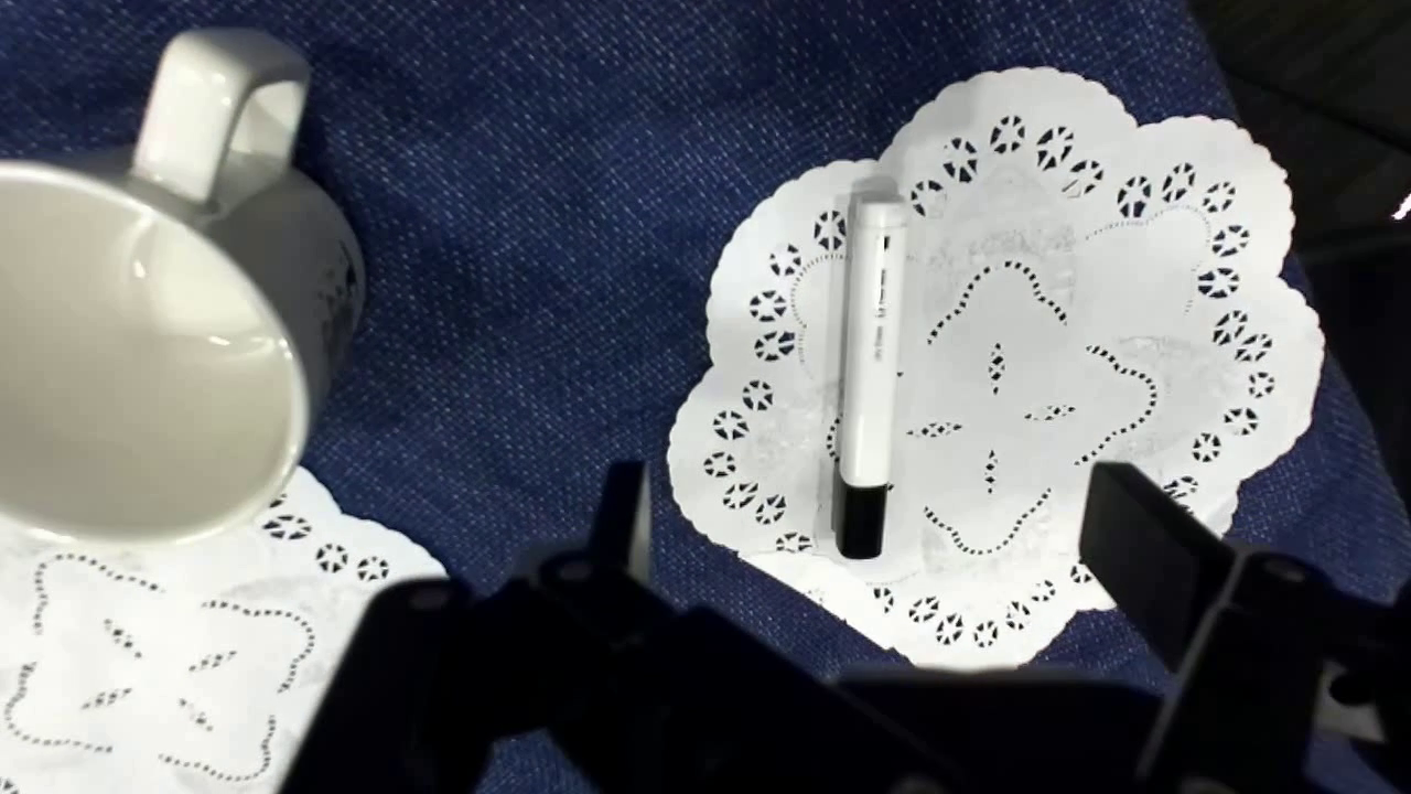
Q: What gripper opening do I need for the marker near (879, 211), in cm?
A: 2.1
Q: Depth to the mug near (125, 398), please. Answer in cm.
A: 23.2
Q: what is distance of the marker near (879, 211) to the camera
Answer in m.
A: 0.279
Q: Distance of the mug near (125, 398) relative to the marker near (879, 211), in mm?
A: 239
